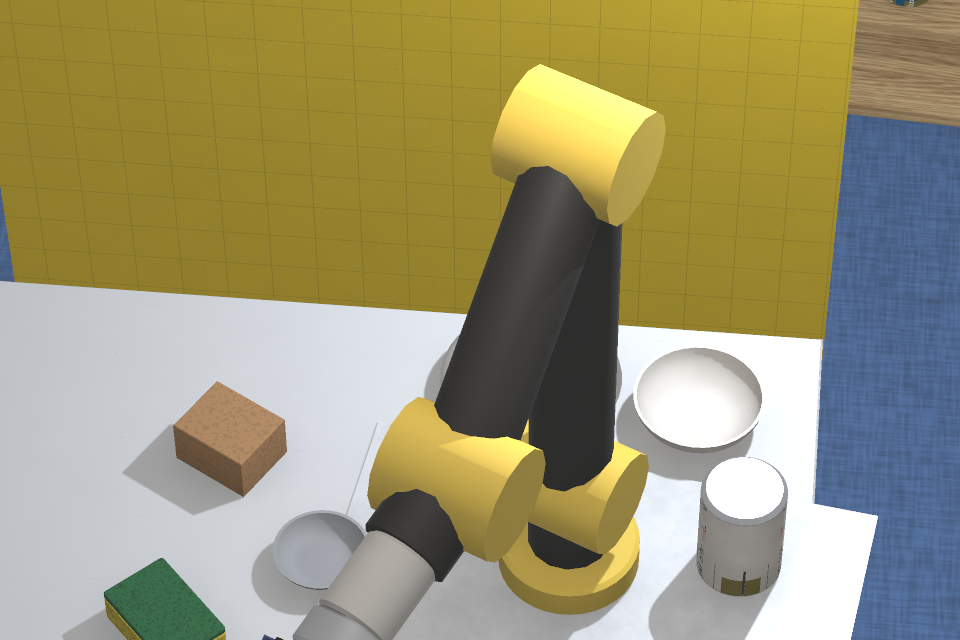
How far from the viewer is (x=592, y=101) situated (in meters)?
2.837

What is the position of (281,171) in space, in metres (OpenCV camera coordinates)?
(-0.194, -0.145, 3.667)

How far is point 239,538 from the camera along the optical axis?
10.816 ft

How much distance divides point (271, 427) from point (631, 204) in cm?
56.3

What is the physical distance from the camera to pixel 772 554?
126.60 inches

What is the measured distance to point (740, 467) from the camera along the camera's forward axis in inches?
126.08

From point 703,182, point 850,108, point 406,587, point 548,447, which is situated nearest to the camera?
point 406,587

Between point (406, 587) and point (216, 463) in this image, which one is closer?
point (406, 587)

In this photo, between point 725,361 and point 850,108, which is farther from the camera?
point 850,108

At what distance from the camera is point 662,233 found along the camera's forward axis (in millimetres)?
3682

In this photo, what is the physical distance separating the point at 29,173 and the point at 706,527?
875mm

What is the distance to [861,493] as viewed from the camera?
4341mm

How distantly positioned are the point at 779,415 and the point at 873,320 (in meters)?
1.148

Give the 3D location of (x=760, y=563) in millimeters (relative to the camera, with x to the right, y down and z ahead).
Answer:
(240, 208, 3214)

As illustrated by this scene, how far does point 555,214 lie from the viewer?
2827 millimetres

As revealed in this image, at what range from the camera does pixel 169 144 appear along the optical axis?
365.3cm

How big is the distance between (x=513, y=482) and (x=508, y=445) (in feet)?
0.096
